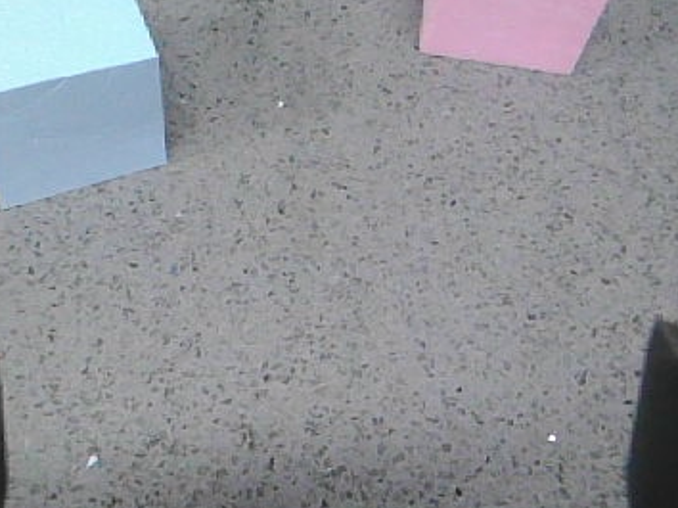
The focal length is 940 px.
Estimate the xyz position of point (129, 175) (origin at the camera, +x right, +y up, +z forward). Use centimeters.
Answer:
(-7.6, 2.8, 33.5)

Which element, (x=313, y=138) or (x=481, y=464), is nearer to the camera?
(x=481, y=464)

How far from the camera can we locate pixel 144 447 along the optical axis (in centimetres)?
29.0

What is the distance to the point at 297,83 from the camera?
363 mm

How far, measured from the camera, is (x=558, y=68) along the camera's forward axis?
375 millimetres

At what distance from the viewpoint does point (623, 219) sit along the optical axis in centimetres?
34.7

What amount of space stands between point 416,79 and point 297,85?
0.156 ft

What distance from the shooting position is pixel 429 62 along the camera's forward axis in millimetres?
374

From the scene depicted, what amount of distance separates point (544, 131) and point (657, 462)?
0.904 ft

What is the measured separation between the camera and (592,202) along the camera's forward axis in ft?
1.147

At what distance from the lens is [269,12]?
1.244 ft

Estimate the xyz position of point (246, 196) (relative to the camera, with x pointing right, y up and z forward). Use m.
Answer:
(-0.033, 0.021, 0.336)

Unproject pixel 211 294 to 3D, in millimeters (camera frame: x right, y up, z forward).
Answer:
(-43, -13, 316)

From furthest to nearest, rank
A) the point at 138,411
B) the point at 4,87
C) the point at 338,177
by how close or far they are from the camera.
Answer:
1. the point at 338,177
2. the point at 138,411
3. the point at 4,87

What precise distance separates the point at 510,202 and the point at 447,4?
0.079 meters

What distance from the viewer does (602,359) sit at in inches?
12.58

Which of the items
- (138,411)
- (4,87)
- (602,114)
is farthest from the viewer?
(602,114)

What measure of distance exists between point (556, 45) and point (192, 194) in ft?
0.500

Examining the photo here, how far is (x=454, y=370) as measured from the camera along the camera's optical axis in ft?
1.024

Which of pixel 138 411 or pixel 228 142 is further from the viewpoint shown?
pixel 228 142

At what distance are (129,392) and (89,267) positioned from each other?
0.047m

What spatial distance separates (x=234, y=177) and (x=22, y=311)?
3.40 inches

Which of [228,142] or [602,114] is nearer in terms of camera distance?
[228,142]
